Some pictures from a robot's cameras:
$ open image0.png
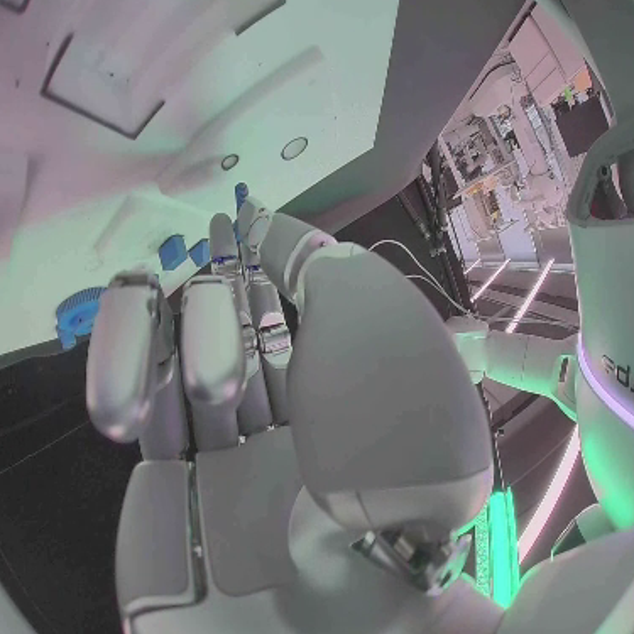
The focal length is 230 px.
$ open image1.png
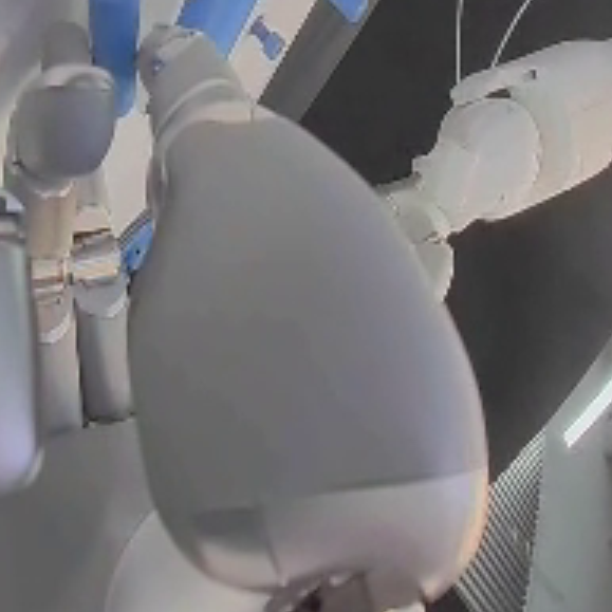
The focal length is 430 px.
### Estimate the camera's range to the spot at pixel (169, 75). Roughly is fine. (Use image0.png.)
46 millimetres

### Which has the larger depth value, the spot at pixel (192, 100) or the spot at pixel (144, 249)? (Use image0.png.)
the spot at pixel (144, 249)

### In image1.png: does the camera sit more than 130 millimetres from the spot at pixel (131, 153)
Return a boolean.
true

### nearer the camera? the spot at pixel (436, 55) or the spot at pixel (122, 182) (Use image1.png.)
the spot at pixel (122, 182)

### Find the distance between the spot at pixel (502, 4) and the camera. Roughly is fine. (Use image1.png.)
617 millimetres

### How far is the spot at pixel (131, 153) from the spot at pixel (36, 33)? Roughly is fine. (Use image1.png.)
130 millimetres

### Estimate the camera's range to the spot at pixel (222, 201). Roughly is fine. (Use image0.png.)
163 millimetres

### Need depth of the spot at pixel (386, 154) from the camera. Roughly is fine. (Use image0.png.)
279 millimetres

